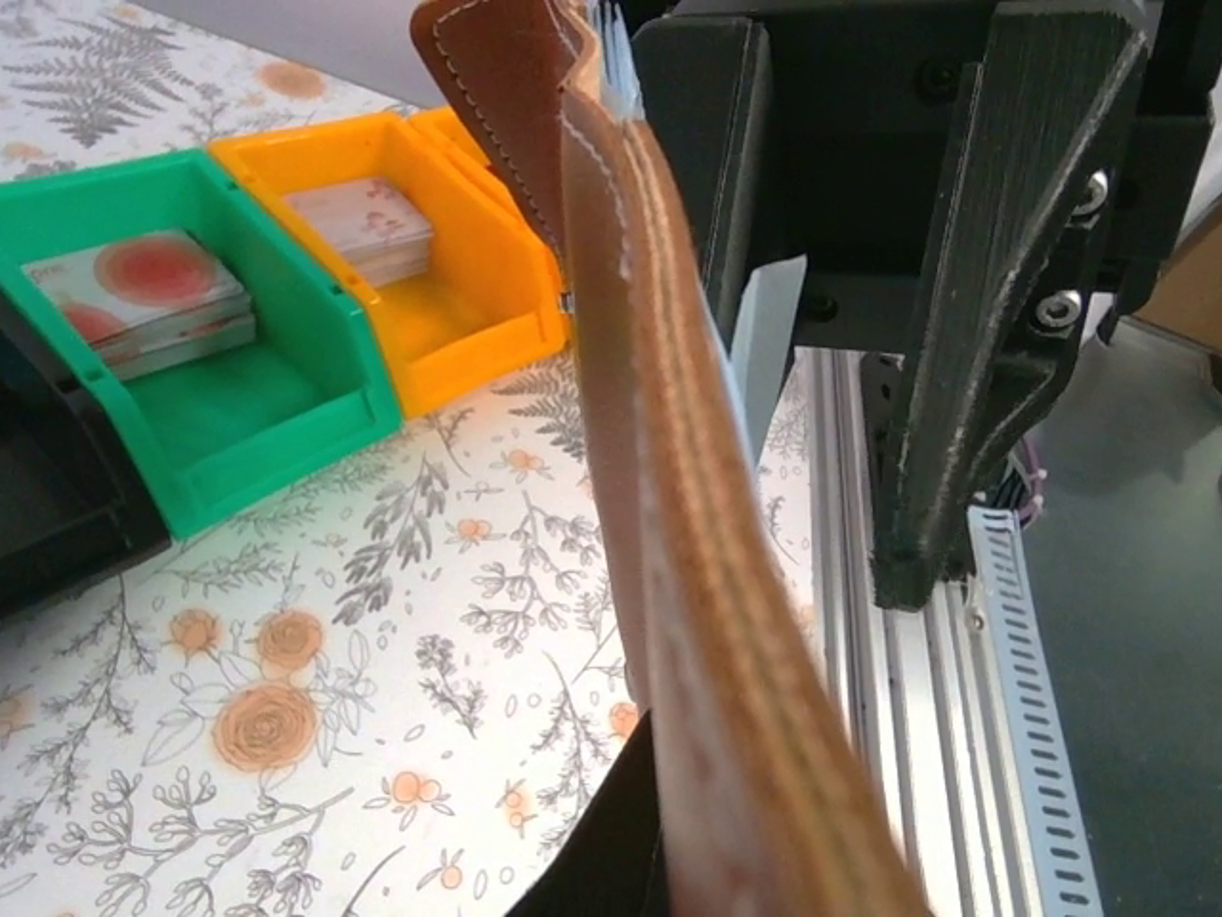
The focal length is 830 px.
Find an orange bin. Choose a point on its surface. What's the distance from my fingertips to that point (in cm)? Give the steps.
Where the fingertips would meet: at (724, 755), depth ≈ 9.5 cm
Orange bin: at (487, 291), depth ≈ 52.4 cm
Forward = object depth - fingertip depth = 52.4 - 9.5 = 42.9 cm
Right of the fingertips ≈ -14.2 cm
Down from the fingertips ≈ -13.9 cm
Total distance = sqrt(forward^2 + right^2 + down^2) = sqrt(42.9^2 + (-14.2)^2 + (-13.9)^2) = 47.3 cm
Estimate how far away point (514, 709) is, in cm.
39.6
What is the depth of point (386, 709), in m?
0.375
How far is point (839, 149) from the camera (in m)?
0.142
